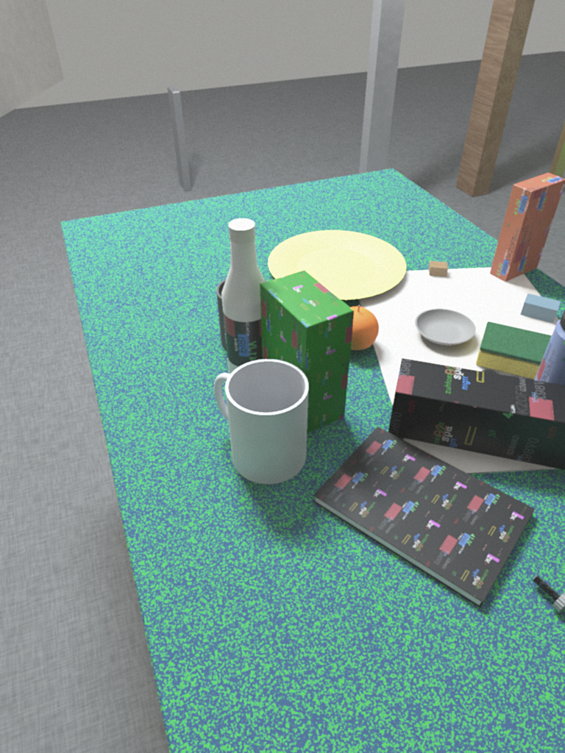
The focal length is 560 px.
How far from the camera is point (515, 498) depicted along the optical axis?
2.037 ft

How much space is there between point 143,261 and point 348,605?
2.431ft

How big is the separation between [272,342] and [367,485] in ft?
0.679

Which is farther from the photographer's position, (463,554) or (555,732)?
(463,554)

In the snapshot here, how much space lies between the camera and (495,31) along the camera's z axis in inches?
100.93

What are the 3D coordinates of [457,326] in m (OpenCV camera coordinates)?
(0.272, -0.077, 0.874)

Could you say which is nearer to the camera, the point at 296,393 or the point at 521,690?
the point at 521,690

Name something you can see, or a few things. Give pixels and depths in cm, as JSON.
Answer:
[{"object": "plate", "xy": [340, 262], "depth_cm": 102.8}]

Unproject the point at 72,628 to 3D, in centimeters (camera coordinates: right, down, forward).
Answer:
(-46.9, 56.2, 125.4)

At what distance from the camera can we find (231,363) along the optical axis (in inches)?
29.87

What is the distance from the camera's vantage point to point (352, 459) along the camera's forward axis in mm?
665

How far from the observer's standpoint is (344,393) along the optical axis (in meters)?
0.705

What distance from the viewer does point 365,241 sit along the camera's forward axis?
3.515ft

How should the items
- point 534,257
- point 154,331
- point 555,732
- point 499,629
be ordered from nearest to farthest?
1. point 555,732
2. point 499,629
3. point 154,331
4. point 534,257

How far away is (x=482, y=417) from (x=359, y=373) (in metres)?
0.204

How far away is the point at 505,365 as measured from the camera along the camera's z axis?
2.587 feet

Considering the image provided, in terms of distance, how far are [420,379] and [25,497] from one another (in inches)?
49.43

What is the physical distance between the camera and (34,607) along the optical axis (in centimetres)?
129.2
